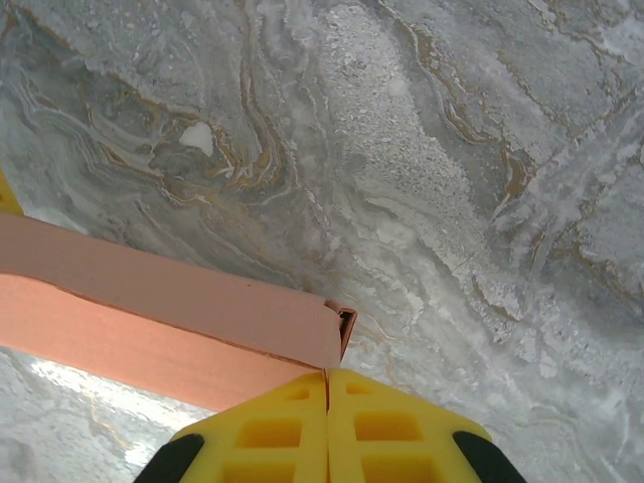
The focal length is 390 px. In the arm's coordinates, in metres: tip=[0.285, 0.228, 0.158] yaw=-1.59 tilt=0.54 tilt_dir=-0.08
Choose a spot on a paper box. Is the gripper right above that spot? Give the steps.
Paper box: pixel (151, 312)
Going straight down, the gripper lands at: (317, 324)
Gap right in the image ≈ -0.046 m
Gap up in the image ≈ 0.018 m
Image right, in the arm's axes = (cos(yaw), sin(yaw)) = (cos(-1.59), sin(-1.59)) = (-0.019, -1.000)
Image up, in the arm's axes = (-sin(yaw), cos(yaw)) = (1.000, -0.019)
Move = gap right · image right + gap up · image up = -0.046 · (-0.019, -1.000) + 0.018 · (1.000, -0.019) = (0.019, 0.046) m
New position = tip + move = (0.285, 0.228) + (0.019, 0.046) = (0.304, 0.274) m
Length of the move = √(0.019² + 0.046²) = 0.050 m
Lined up (within 0.02 m)? 0.050 ≥ 0.02, so no
